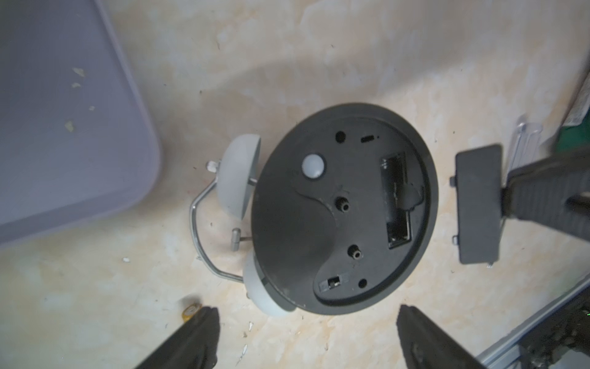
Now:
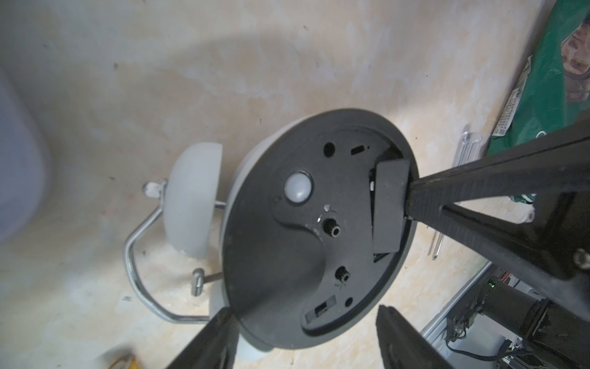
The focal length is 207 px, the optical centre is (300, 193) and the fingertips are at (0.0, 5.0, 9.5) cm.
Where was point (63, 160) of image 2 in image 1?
[169, 155]
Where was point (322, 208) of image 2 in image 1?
[334, 186]
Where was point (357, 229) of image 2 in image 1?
[369, 211]
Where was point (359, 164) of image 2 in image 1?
[369, 152]
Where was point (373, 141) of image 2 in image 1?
[383, 132]
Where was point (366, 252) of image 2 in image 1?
[380, 236]
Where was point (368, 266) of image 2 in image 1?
[383, 250]
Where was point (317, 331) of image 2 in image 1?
[330, 302]
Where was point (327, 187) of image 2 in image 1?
[339, 169]
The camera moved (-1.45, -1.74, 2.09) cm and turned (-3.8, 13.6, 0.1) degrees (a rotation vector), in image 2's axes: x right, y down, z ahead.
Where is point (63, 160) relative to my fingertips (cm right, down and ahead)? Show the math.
Match in image 1: (169, 155)
Lens distortion: small
Corrected for the turn = (169, 155) rotated by (3.8, -13.6, -0.1) degrees = (83, 131)
Shift in y = 131 - 160 = -29 px
Pixels from centre = 131 - 193 = -62 px
Depth = (focal length × move down - pixels from centre × move ahead) / shift = (207 × (-1.74) - (-62) × 2.09) / (-29) = (-360.18 - (-129.58)) / (-29) = -230.6 / (-29) = 8.0 cm
Right of the camera = (x - centre x) × depth / focal length = (63 - 300) × 8.0 / 207 = -9.2 cm
Down from the camera = (y - centre y) × depth / focal length = (160 - 193) × 8.0 / 207 = -1.3 cm
Offset = (right, down, depth) - fingertips = (-9.2, -1.3, 8.0) - (0.0, 5.0, 9.5) = (-9.2, -6.3, -1.5) cm
Would the fingertips close on that exact spot? no
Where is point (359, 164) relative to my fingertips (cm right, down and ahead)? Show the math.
Match in image 1: (369, 152)
Lens distortion: small
Corrected for the turn = (369, 152) rotated by (3.8, -13.6, -0.1) degrees = (318, 140)
Shift in x = 318 - 359 = -41 px
Pixels from centre = 318 - 300 = 18 px
Depth = (focal length × move right - pixels from centre × move ahead) / shift = (207 × (-1.45) - 18 × 2.09) / (-41) = (-300.15 - 37.62) / (-41) = -337.77 / (-41) = 8.2 cm
Right of the camera = (x - centre x) × depth / focal length = (359 - 300) × 8.2 / 207 = 2.3 cm
Down from the camera = (y - centre y) × depth / focal length = (164 - 193) × 8.2 / 207 = -1.1 cm
Offset = (right, down, depth) - fingertips = (2.3, -1.1, 8.2) - (0.0, 5.0, 9.5) = (2.3, -6.1, -1.3) cm
Would the fingertips close on that exact spot? no
